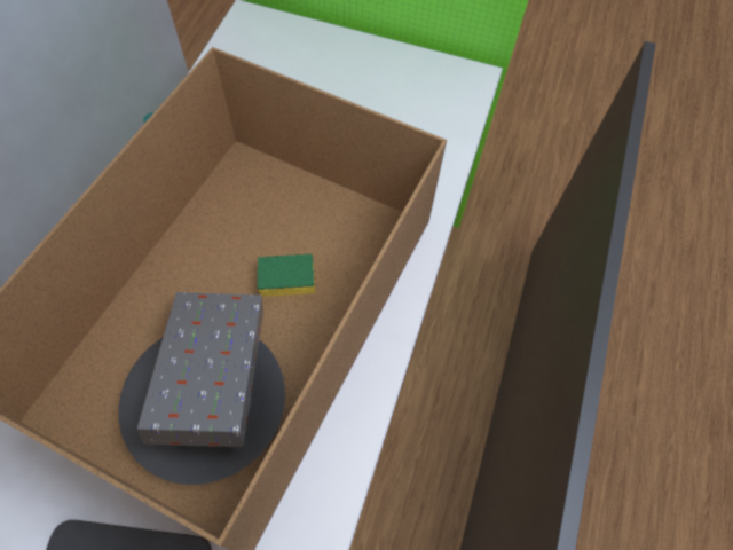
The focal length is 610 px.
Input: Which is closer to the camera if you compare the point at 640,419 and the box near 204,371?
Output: box near 204,371
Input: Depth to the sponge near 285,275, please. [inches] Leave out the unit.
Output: 38.5
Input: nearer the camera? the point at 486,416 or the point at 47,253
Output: point at 47,253
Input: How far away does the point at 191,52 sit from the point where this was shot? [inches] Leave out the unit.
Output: 84.0
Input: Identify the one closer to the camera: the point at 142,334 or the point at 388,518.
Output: point at 142,334
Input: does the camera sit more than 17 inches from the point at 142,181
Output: yep
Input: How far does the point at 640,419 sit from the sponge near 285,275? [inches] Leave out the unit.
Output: 43.0
